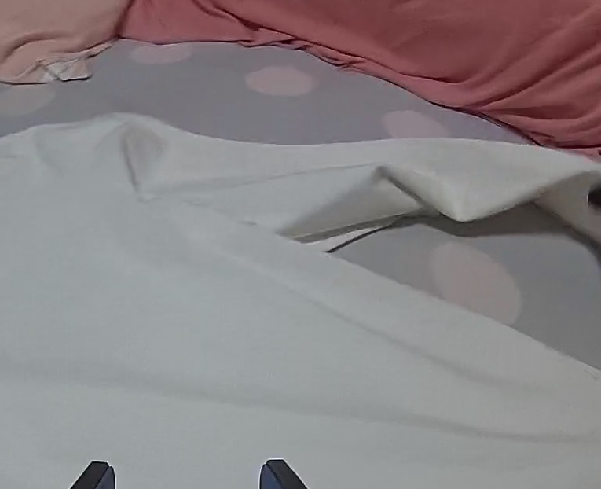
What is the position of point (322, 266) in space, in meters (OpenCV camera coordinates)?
(0.013, 0.013, 0.353)

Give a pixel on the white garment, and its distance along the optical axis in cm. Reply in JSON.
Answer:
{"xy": [31, 322], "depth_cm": 29.1}

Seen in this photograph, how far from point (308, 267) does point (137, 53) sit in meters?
0.371

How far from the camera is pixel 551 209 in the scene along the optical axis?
0.432 meters

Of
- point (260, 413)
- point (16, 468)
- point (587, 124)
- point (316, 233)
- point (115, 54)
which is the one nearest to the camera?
point (16, 468)

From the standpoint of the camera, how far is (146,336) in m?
0.293

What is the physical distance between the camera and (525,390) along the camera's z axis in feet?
0.991

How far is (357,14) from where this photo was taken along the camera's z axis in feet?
1.903

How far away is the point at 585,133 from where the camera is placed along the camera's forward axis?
0.498m

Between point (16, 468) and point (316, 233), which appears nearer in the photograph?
point (16, 468)

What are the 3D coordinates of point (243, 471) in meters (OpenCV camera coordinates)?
(-0.023, 0.097, 0.242)

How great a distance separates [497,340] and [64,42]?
1.655ft

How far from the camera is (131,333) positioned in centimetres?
29.3

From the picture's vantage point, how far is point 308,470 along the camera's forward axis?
25.0cm

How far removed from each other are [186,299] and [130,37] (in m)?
0.427

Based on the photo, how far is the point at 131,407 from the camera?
25.8cm

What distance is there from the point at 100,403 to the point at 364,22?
474 millimetres

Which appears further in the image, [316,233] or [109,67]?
[109,67]

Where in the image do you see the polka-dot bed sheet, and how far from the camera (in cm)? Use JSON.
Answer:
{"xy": [188, 86], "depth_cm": 53.5}
